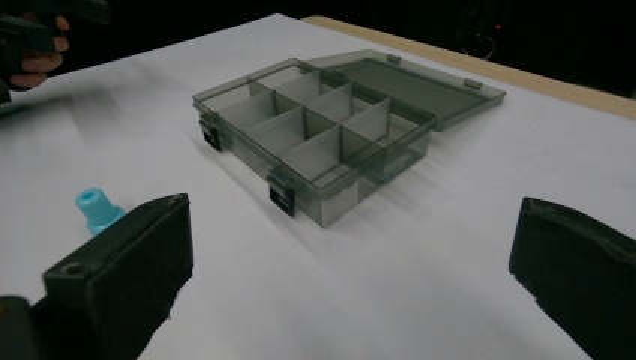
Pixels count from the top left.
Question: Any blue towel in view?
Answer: nope

Question: At which pixel can you see the box, and how far away, in mm?
Answer: 315,141, 255 mm

